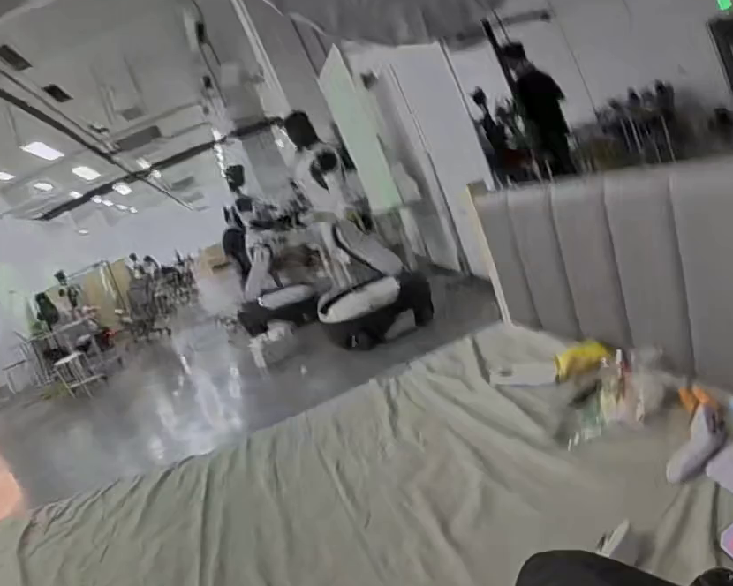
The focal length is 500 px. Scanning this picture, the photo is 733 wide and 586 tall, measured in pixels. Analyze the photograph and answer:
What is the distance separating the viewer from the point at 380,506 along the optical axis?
75.9cm

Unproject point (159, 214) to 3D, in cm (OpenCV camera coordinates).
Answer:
(-288.3, -114.5, 660.9)

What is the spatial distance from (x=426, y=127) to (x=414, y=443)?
313.6 centimetres

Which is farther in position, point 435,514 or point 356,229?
point 356,229

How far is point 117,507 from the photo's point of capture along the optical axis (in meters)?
0.965

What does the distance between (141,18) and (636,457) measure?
7.300m

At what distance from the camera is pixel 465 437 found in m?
0.880

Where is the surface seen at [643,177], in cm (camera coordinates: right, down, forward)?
(46.2, -18.5, 74.9)

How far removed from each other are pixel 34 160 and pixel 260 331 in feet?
15.987

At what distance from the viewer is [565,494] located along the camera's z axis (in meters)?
0.645

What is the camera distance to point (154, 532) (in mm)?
832

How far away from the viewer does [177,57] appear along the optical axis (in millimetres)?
6489

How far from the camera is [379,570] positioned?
24.19 inches

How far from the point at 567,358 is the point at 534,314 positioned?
0.258 m

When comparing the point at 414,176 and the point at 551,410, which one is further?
the point at 414,176

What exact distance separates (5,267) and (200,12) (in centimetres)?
453.8

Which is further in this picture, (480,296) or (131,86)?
(131,86)

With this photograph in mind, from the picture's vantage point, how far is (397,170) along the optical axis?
164.11 inches

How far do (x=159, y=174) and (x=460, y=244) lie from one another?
4.687m

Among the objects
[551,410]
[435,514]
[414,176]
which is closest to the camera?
[435,514]

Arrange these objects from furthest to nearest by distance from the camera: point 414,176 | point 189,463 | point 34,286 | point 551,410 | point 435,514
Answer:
point 34,286 > point 414,176 > point 189,463 > point 551,410 > point 435,514

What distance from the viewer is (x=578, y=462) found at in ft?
2.287

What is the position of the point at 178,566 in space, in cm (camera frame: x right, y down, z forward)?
(-29.1, 46.0, 71.1)
